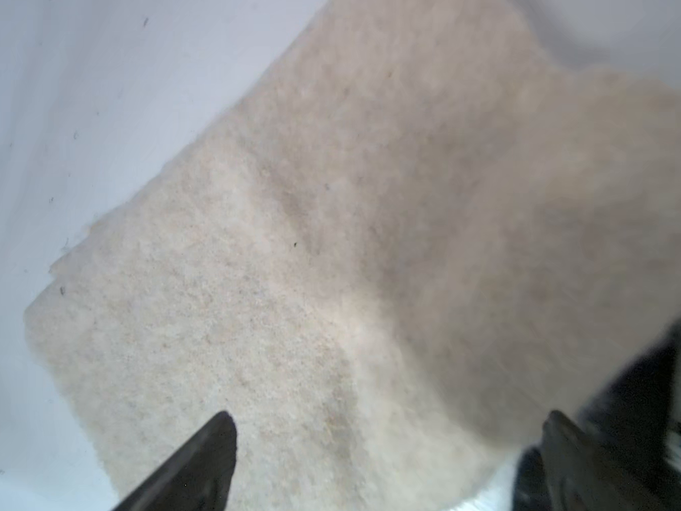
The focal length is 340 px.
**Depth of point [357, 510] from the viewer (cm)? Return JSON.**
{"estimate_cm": 14.9}

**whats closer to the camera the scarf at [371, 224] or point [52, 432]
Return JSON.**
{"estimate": "scarf at [371, 224]"}

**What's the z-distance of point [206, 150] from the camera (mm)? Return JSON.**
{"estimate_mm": 202}

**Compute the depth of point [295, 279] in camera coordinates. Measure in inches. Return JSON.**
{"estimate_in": 6.8}

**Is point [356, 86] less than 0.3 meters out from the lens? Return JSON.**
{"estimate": true}

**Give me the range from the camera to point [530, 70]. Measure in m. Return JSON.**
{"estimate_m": 0.145}

